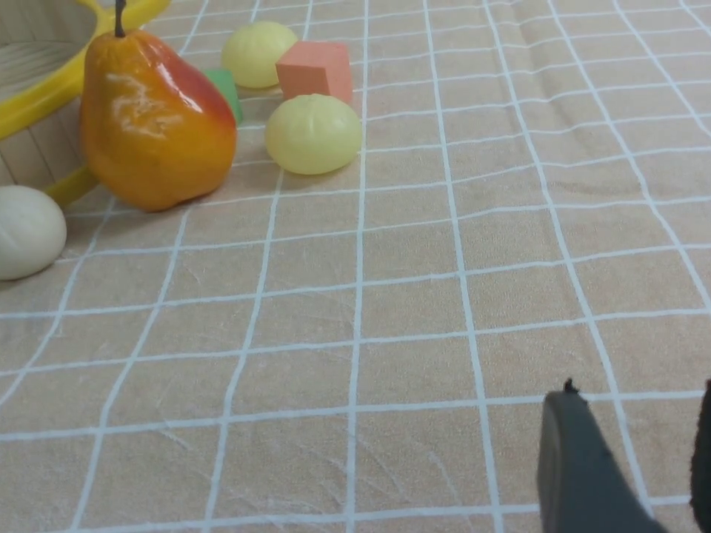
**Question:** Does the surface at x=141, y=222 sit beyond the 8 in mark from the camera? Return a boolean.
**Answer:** true

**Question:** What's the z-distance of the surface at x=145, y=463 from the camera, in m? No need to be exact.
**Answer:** It's roughly 0.26 m from the lens.

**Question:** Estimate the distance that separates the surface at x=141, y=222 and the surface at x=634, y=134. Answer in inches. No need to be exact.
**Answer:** Roughly 11 in in a straight line.

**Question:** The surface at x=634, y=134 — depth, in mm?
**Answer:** Estimated at 381 mm.

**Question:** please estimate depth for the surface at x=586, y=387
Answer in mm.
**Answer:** Somewhere near 259 mm.

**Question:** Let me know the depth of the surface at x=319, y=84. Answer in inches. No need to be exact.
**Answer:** Close to 17 in.

